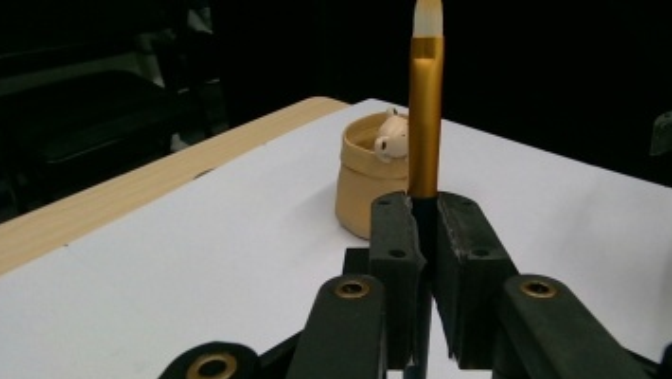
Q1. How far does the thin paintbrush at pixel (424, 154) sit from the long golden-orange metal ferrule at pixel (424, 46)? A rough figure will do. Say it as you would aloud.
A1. two centimetres

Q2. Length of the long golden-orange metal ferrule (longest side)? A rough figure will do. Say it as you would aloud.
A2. three centimetres

